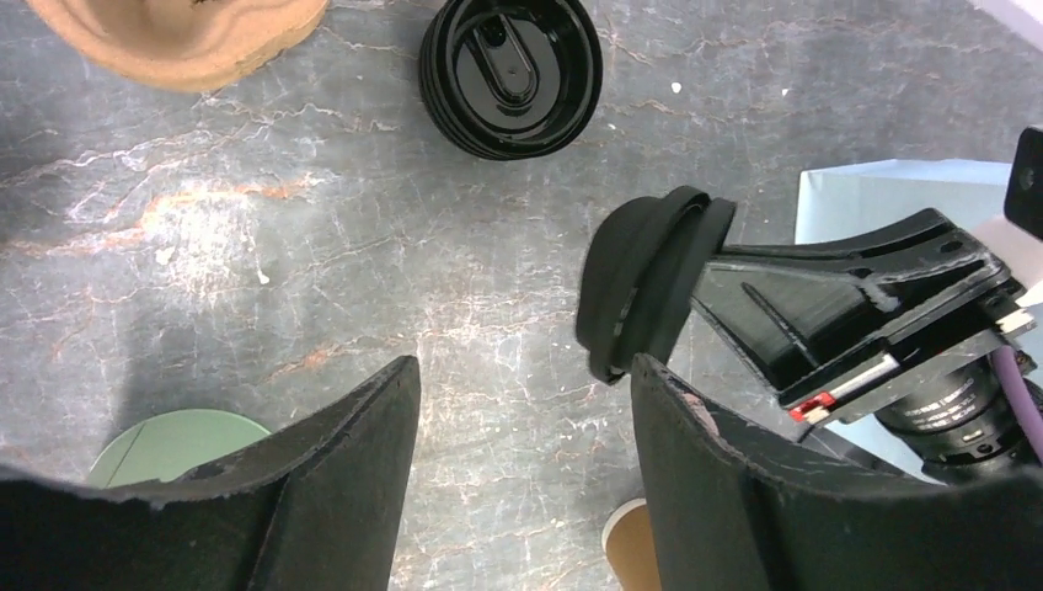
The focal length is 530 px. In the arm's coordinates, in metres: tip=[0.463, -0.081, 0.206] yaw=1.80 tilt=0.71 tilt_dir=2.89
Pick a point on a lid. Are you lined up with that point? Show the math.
Lid: at (508, 52)
Where the gripper would land if lowered straight down: (407, 251)
Gap right in the image ~ 0.051 m
Gap up in the image ~ 0.108 m
Image right, in the arm's axes = (cos(yaw), sin(yaw)) = (cos(1.80), sin(1.80)) = (-0.227, 0.974)
Image up, in the arm's axes = (-sin(yaw), cos(yaw)) = (-0.974, -0.227)
Move = gap right * image right + gap up * image up = 0.051 * (-0.227, 0.974) + 0.108 * (-0.974, -0.227) = (-0.117, 0.025) m
Target = tip + move = (0.463, -0.081) + (-0.117, 0.025) = (0.346, -0.056) m
Distance to move = sqrt((-0.117)**2 + 0.025**2) = 0.120 m
Lined up (within 0.02 m)? 0.120 >= 0.02, so no
